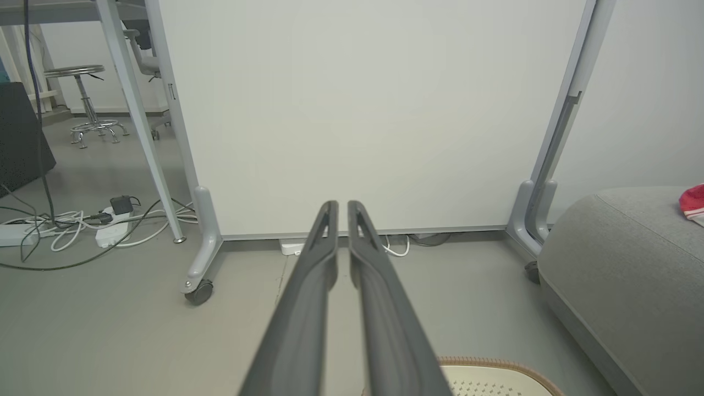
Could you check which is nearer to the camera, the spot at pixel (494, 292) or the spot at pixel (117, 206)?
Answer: spot at pixel (494, 292)
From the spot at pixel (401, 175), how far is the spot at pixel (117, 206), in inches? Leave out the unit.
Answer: 41.9
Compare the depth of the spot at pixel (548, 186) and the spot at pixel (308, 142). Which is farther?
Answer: spot at pixel (548, 186)
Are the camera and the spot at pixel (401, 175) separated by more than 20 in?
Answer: Yes
